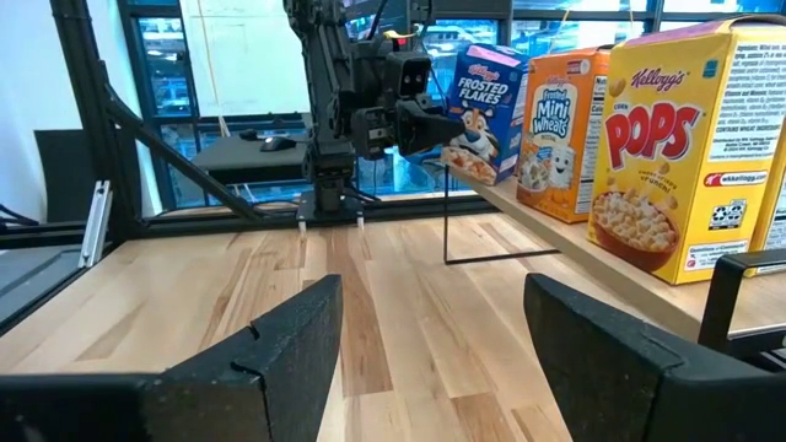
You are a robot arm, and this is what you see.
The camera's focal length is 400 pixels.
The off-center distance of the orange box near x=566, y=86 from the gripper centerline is 10.9 centimetres to the right.
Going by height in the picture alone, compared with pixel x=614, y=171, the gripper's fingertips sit lower.
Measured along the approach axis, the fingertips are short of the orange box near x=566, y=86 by 20.6 centimetres.
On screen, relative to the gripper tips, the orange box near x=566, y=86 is higher.
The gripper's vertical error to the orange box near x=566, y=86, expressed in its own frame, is 4.7 centimetres up.
